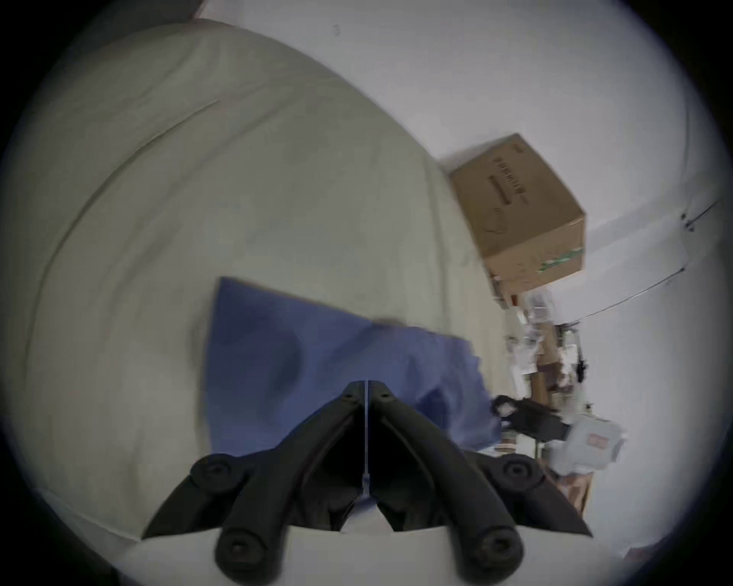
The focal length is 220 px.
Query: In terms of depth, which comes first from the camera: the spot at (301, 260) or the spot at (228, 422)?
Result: spot at (228, 422)
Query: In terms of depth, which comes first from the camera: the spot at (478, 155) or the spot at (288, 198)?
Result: spot at (288, 198)
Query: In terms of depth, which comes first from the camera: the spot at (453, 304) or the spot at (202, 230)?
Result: spot at (202, 230)
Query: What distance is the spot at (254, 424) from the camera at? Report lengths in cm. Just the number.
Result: 12.1
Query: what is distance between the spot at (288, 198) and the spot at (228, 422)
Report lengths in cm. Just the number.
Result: 21.3
